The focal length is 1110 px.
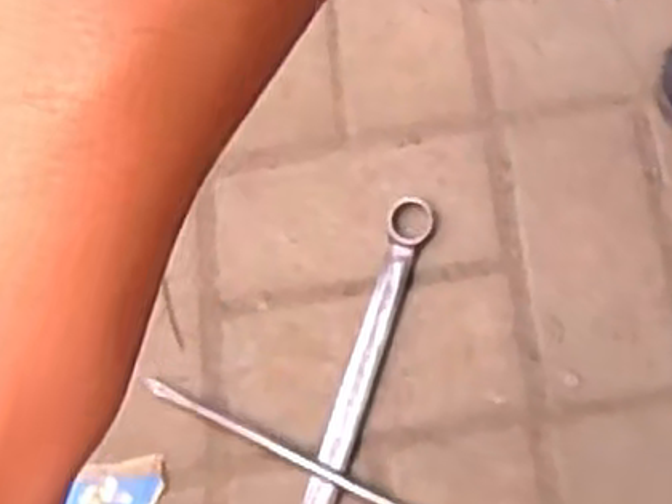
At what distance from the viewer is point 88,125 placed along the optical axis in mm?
168

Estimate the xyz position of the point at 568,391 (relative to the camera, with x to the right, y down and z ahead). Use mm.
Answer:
(142, 85, 677)

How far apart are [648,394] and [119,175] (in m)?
0.551

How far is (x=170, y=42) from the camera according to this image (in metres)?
0.169

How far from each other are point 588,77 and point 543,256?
5.19 inches

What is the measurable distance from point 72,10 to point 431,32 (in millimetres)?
611

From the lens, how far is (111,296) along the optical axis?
7.02 inches

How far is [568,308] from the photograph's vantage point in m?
0.692

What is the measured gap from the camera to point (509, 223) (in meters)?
0.713

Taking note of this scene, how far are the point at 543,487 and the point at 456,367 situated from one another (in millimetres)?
89

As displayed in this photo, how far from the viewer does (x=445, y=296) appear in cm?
71.1

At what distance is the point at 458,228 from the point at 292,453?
17.2 centimetres

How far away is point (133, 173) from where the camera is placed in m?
0.172

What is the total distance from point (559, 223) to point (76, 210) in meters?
0.568

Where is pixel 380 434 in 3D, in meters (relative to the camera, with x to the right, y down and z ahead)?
(0.028, 0.109, 0.687)

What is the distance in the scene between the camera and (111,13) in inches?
6.50

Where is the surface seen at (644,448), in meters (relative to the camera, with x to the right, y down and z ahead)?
(0.183, 0.117, 0.657)

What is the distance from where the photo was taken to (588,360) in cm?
68.0
